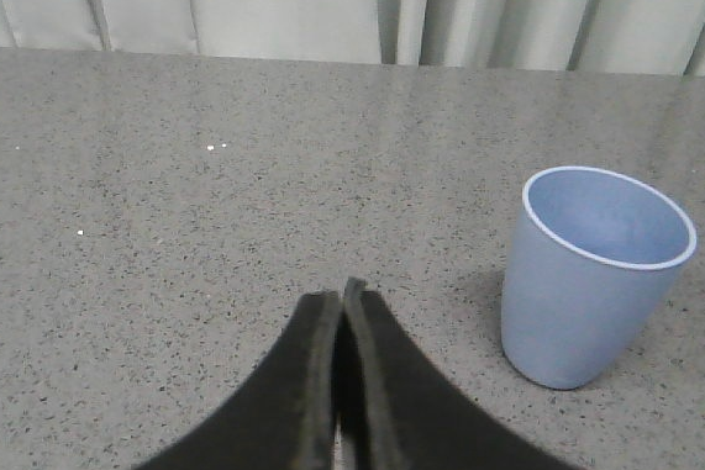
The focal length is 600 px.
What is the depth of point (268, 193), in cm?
45.4
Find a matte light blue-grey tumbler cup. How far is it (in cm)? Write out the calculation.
Position in the image: (600, 244)
Opposite edges: (513, 363), (635, 179)
Apparent size = sqrt((635 - 513)^2 + (363 - 179)^2) = 221 px
Actual size ≈ 11.7 cm
Distance = focal length * actual size / apparent size = 600 * 11.7 / 221 = 31.8 cm
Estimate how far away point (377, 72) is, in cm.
63.8
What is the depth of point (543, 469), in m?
0.06
